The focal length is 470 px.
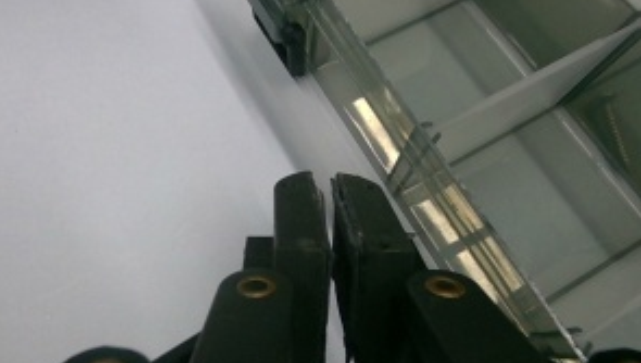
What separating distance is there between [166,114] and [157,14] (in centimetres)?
4.0

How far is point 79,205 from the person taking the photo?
0.135m

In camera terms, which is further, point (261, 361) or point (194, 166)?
point (194, 166)

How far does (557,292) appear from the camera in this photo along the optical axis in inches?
5.30

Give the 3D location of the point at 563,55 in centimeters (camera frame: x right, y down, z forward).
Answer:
(7.1, -3.7, 14.3)

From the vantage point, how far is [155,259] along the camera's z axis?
13.1 centimetres

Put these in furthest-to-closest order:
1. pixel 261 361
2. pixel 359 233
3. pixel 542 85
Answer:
pixel 542 85, pixel 359 233, pixel 261 361

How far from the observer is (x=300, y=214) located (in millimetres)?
86

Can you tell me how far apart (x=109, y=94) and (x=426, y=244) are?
0.108m

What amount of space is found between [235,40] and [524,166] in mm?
100

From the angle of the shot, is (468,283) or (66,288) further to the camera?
(66,288)

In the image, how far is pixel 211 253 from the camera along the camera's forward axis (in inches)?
5.22

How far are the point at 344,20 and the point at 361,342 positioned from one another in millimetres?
72

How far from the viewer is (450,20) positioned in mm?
164

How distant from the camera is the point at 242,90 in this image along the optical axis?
5.96 inches

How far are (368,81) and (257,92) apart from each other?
0.161 ft

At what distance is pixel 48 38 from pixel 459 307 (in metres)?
0.156

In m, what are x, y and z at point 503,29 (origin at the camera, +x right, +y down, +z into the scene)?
(0.060, -0.050, 0.161)

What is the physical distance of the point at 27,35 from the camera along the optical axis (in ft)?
0.504

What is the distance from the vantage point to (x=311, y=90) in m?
0.153

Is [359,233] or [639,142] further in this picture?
[639,142]

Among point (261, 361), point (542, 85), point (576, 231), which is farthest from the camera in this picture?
point (576, 231)

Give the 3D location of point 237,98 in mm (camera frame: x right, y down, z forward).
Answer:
(-27, -27, 150)
